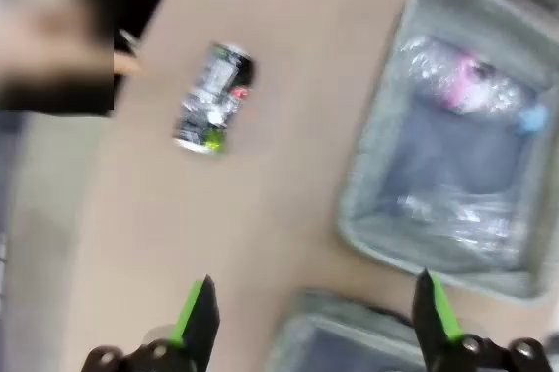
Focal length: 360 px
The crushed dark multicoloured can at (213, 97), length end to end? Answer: 0.112 metres
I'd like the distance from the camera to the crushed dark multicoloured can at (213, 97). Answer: 0.342 metres
